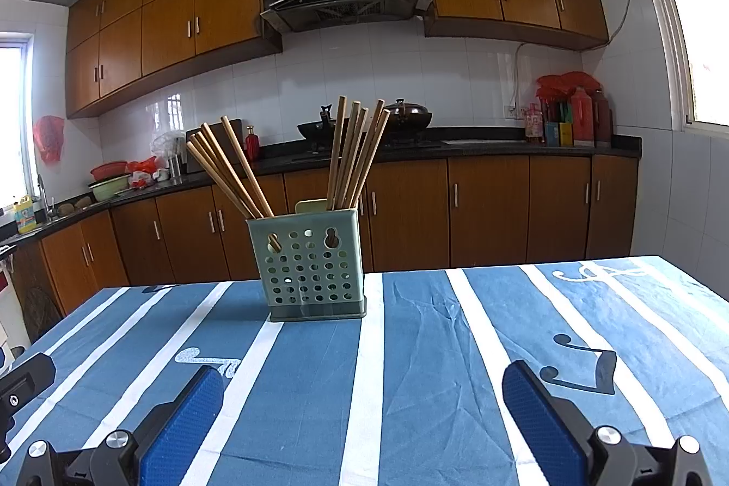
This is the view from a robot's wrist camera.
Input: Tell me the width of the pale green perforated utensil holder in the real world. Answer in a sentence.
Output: That'd be about 13.0 cm.
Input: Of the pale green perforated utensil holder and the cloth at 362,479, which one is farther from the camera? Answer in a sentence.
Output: The pale green perforated utensil holder lies farther out.
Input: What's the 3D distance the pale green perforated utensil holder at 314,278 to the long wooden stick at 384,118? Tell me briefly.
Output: 20.9 cm or so.
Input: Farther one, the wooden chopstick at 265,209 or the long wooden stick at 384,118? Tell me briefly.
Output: the wooden chopstick
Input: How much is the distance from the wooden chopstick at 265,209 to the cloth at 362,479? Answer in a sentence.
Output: They're about 30.0 cm apart.
